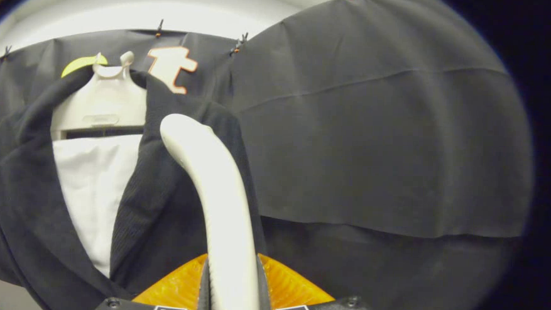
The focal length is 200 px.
the point at (98, 285) range from camera (mm) ... 103
the white shirt at (93, 190) or the point at (311, 185) nearer camera ... white shirt at (93, 190)
estimated depth of the point at (103, 71) (mm) ... 173
distance from camera to the point at (147, 100) (mm) ... 202
the point at (193, 58) range from camera (mm) ... 732
estimated depth of the point at (169, 60) (mm) ... 649
estimated depth of the point at (358, 231) (mm) ... 391
